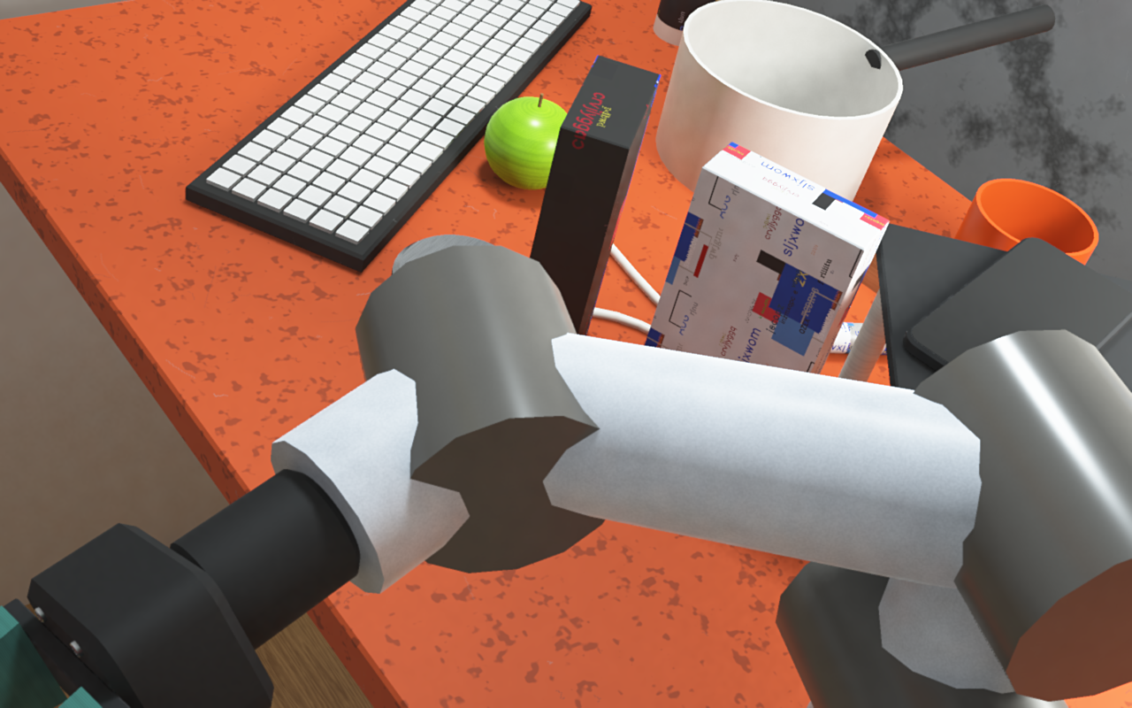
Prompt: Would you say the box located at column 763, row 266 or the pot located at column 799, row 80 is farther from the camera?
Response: the pot

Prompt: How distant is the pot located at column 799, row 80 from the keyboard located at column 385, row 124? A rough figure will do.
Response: I'd say 35 cm.

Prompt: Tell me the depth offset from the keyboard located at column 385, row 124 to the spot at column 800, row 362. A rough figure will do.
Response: Something like -24 cm.

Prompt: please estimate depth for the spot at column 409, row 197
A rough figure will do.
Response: Approximately 90 cm.

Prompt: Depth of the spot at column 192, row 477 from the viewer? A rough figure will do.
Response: Roughly 163 cm.

